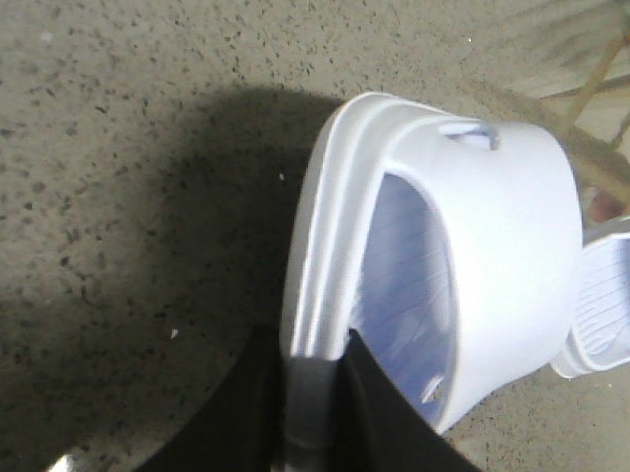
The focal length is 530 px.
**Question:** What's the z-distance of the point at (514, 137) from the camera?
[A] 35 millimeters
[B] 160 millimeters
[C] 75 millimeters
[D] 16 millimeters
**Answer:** [B] 160 millimeters

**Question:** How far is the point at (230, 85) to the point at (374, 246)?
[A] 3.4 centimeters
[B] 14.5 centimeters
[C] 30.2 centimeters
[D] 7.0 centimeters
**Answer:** [D] 7.0 centimeters

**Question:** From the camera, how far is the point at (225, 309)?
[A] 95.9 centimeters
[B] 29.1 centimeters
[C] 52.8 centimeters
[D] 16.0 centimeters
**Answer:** [D] 16.0 centimeters

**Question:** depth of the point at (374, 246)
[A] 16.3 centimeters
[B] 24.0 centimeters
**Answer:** [A] 16.3 centimeters

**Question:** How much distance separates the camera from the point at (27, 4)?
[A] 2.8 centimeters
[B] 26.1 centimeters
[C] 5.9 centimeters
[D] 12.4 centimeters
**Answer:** [D] 12.4 centimeters

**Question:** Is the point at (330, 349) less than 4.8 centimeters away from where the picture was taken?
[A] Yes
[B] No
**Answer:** [B] No

